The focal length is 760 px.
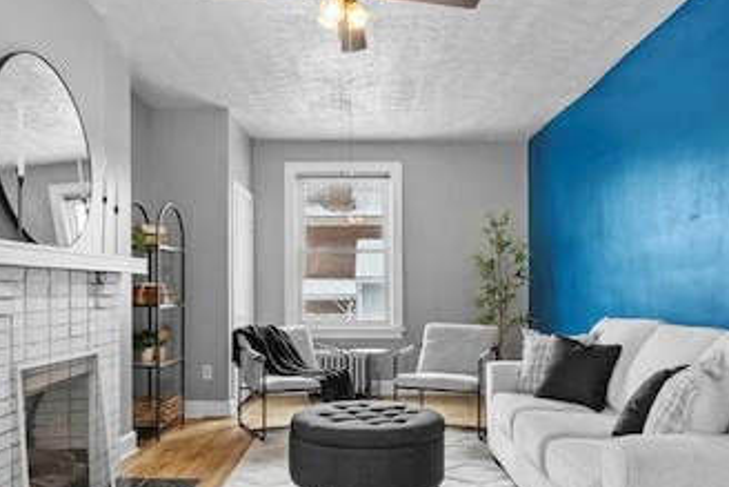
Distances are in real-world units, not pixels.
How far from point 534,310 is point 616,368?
347 centimetres

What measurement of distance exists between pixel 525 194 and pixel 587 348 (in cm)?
390

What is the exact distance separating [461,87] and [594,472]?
12.5 ft

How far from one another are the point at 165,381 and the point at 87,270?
2655mm

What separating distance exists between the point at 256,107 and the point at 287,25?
2.05 metres

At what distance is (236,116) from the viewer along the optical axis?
6.88 meters

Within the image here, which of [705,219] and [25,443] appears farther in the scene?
[705,219]

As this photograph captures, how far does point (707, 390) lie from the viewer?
2740 millimetres

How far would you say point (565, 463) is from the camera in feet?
9.68

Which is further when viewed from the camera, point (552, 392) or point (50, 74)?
point (552, 392)

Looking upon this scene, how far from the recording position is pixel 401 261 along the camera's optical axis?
792cm

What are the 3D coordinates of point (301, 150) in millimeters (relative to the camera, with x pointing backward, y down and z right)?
(-7918, -944, -655)

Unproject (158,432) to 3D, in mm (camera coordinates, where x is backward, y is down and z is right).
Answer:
(-5454, 1388, -1506)

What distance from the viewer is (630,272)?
5103mm

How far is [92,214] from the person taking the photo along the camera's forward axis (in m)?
4.12

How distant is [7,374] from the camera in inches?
118

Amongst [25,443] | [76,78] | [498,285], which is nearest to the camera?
[25,443]

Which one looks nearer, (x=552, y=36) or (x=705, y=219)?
(x=705, y=219)

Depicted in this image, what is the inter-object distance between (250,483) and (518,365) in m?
1.87

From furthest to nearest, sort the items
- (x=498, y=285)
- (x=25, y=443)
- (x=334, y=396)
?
(x=498, y=285), (x=334, y=396), (x=25, y=443)

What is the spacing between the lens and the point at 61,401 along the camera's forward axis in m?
3.47

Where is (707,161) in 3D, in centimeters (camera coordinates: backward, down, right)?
(-394, -41, 175)

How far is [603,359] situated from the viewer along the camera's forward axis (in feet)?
13.8
